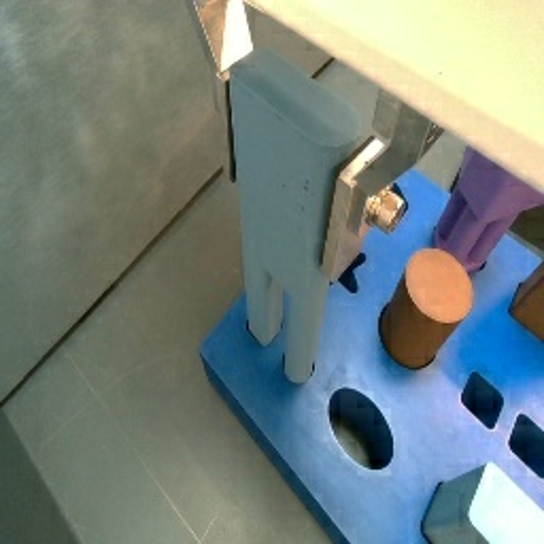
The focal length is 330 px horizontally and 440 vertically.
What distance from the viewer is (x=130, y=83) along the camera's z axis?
12.47 inches

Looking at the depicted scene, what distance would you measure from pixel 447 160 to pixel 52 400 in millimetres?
444

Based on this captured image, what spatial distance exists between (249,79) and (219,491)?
214mm

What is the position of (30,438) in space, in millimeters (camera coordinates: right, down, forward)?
(-185, 98, 260)

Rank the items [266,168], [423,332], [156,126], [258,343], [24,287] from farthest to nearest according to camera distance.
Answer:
[156,126]
[24,287]
[258,343]
[423,332]
[266,168]

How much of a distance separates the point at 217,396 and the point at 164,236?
141 mm

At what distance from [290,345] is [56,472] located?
19.8 centimetres

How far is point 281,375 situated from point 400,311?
0.275 ft

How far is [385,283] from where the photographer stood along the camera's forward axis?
25.8cm

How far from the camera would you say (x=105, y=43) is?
302 millimetres

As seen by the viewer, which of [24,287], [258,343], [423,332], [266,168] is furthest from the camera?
[24,287]

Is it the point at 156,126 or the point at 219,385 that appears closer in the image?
the point at 219,385

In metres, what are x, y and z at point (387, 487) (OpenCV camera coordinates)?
(0.073, 0.096, 0.198)

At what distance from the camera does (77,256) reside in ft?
0.969

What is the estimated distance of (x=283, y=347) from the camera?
237mm

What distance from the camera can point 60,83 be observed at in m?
0.284

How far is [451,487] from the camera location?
18.1cm

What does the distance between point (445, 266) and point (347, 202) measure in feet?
0.432

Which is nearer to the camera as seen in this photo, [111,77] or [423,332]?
[423,332]

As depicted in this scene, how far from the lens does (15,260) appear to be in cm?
27.0

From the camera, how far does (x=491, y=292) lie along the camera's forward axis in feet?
0.837

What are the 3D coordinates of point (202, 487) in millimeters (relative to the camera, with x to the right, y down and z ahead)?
(-46, 118, 244)

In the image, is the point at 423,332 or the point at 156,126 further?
the point at 156,126
